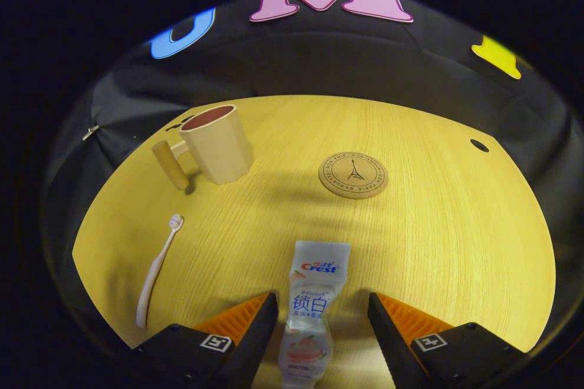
Input: To grab the toothbrush seen at <175, 222>, should the gripper move toward the right or left side of the image?
Output: left
Input: If this photo were rotated a quarter turn counterclockwise, would the toothbrush seen at <175, 222> end up above or below the toothpaste seen at <306, 295>?
Output: below
Input: If rows were numbered upward starting from the bottom edge, which of the toothpaste seen at <306, 295> or the toothbrush seen at <175, 222> would be in a lower-numbered row?
Output: the toothpaste
